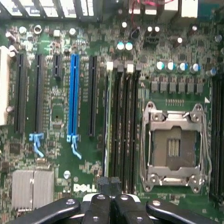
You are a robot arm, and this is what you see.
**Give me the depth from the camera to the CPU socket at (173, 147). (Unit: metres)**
around 0.218 metres

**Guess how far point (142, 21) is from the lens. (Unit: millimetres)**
around 220 millimetres

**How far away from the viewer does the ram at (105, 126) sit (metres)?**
around 0.212 metres

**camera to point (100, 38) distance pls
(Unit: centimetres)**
around 21.8 centimetres

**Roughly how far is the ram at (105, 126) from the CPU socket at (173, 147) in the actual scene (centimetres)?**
around 8.3 centimetres

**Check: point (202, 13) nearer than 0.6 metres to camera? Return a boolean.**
true

